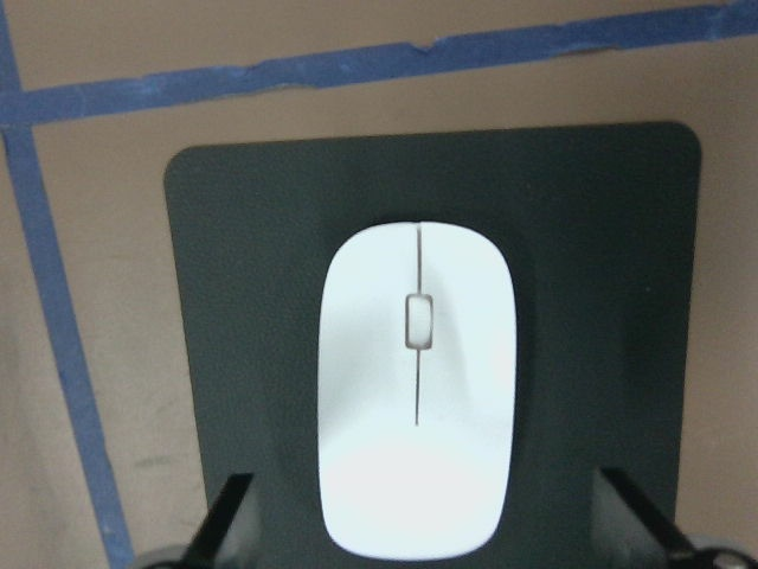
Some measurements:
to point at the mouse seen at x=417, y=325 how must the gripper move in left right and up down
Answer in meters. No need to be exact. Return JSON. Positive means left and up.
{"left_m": 0.00, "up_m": 0.04}

